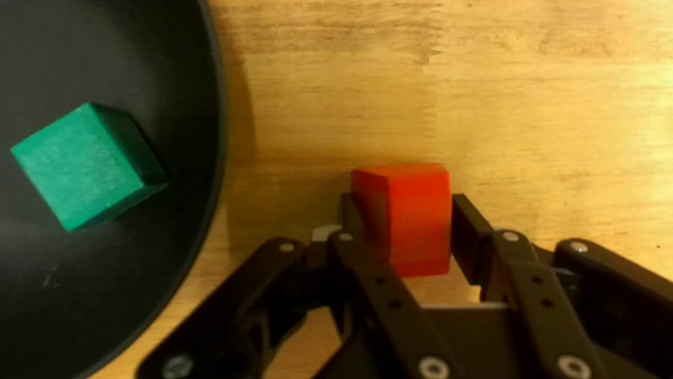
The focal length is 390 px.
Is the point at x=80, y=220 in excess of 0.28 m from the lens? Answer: no
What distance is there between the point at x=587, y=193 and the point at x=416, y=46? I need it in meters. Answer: About 0.108 m, straight-line.
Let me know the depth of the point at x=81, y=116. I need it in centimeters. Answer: About 13.0 cm from the camera.
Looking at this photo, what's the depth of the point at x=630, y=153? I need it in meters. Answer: 0.185 m, roughly.
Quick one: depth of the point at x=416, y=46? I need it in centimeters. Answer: Looks like 17.2 cm.
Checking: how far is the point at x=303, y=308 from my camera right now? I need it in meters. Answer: That's 0.119 m.
